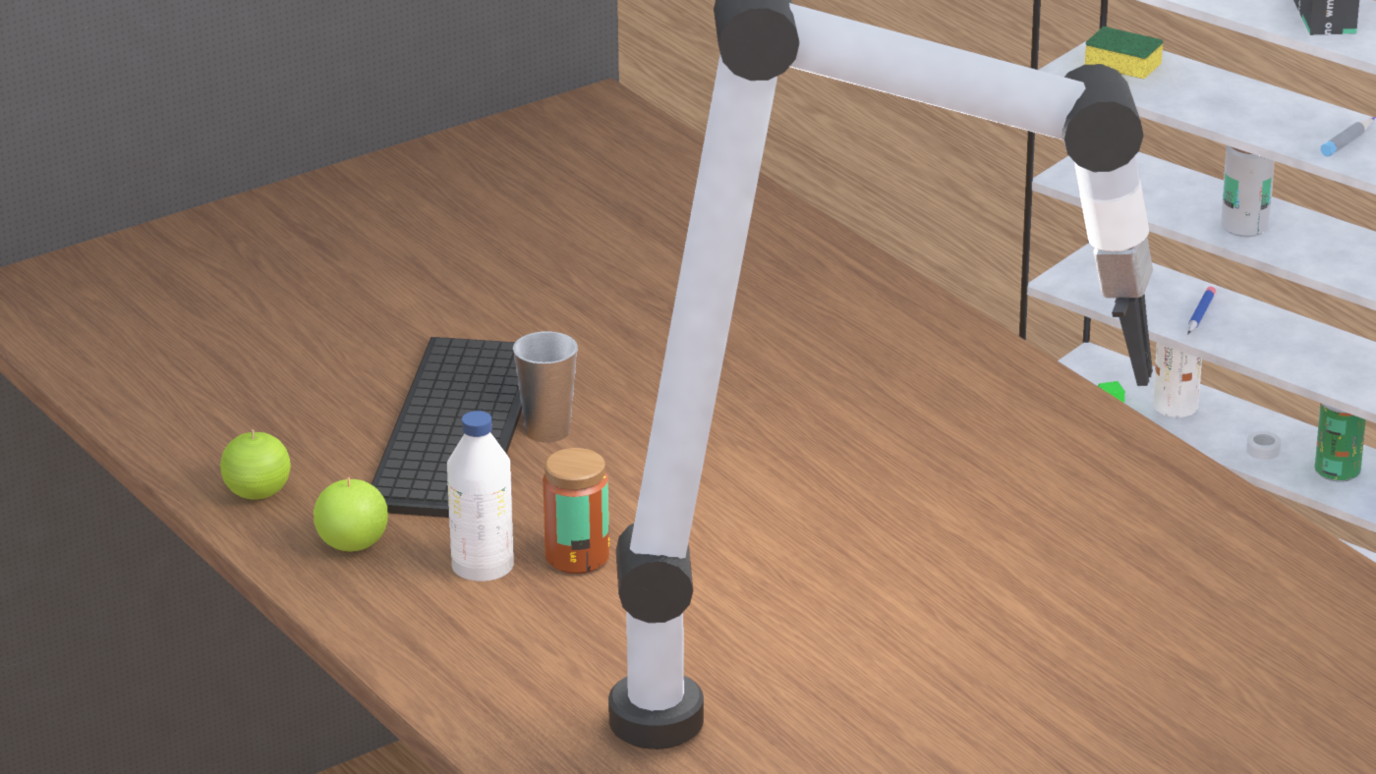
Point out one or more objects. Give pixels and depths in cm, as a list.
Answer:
- keyboard (437, 415): 417.5 cm
- cup (545, 383): 410.9 cm

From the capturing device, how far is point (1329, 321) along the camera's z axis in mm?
6204

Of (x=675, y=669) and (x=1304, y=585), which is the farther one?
(x=1304, y=585)

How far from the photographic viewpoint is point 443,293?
4.448 m

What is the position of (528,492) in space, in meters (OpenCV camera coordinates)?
(-0.172, 0.114, 4.068)

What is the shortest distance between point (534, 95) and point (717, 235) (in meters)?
1.516

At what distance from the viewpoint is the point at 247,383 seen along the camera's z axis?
4.271 m

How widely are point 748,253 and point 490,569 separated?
75.5 cm

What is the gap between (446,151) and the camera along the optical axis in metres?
4.762

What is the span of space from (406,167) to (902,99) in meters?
2.332

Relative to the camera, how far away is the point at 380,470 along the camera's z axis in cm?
408.1

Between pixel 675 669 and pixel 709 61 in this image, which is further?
pixel 709 61

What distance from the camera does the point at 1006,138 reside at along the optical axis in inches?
267.12

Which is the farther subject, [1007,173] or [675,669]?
[1007,173]

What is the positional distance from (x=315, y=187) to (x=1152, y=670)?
1399mm

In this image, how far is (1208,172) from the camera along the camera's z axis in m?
6.664

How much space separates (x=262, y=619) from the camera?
4982 millimetres

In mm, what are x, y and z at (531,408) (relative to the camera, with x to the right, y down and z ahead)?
(-171, 23, 4134)
